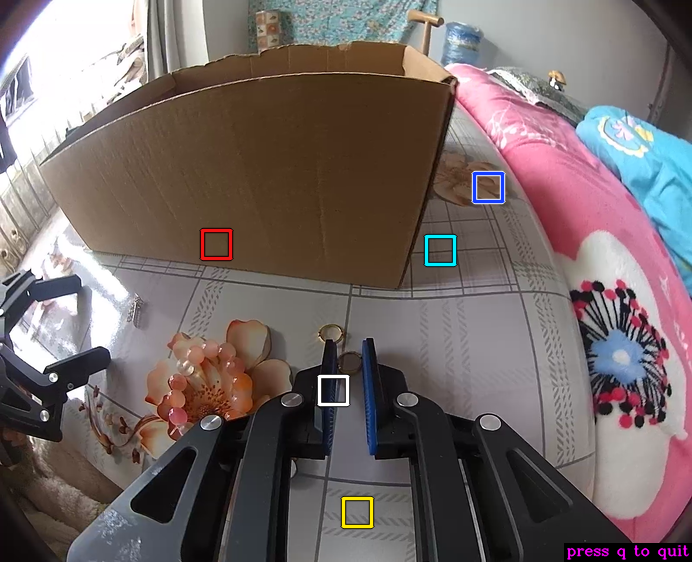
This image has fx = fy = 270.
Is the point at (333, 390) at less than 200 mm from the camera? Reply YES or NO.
YES

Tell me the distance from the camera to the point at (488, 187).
about 190 mm

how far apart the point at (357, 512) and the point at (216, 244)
about 153 mm

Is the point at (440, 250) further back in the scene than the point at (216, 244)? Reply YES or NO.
YES

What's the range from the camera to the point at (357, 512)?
about 84 mm

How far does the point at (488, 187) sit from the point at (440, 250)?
about 87 mm

